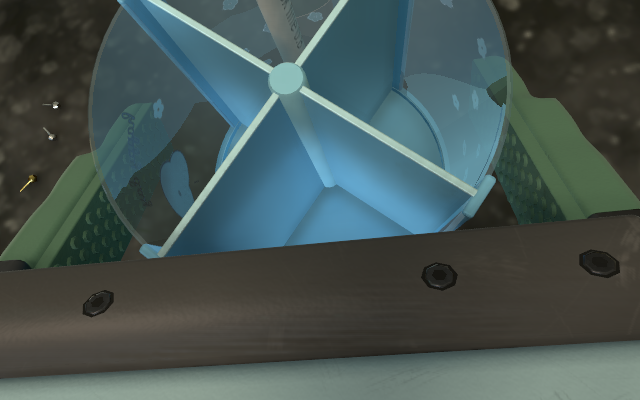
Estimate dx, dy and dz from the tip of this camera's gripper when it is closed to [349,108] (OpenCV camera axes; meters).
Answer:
(0.014, -0.002, 0.010)

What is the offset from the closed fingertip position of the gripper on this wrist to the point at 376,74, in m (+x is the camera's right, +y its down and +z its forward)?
(0.024, -0.016, 0.015)

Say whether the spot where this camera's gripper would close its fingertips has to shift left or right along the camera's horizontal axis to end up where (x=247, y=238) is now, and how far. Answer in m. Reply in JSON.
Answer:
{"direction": "left", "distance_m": 0.021}

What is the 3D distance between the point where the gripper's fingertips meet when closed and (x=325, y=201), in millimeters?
55

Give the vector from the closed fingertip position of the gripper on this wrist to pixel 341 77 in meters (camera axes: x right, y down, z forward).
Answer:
(0.010, -0.006, -0.017)

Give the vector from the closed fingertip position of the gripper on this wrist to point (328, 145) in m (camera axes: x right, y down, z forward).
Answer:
(0.006, 0.015, -0.014)

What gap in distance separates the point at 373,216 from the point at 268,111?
0.323 feet

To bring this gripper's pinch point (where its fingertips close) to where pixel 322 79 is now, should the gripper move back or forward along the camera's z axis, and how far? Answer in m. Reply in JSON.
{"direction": "back", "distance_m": 0.029}

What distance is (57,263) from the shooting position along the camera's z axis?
0.317 feet

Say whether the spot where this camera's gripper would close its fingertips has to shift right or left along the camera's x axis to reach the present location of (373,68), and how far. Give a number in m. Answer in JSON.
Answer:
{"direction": "right", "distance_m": 0.022}

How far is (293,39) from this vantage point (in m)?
0.135

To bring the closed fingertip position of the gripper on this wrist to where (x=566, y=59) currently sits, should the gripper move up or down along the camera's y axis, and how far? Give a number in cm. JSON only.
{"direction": "up", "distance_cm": 3.7}

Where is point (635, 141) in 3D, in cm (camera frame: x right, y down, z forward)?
(14.5, -2.7, 20.1)

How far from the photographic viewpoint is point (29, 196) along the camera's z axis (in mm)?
235

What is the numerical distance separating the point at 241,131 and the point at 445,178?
132 millimetres

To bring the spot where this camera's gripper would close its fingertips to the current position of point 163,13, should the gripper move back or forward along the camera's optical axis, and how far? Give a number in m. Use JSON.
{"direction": "back", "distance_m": 0.034}

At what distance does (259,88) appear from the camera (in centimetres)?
12.4

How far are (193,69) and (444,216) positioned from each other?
9.9 centimetres

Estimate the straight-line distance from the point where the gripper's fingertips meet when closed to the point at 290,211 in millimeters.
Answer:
42

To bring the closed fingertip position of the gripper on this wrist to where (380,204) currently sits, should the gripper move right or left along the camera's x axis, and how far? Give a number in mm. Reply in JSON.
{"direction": "right", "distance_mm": 27}
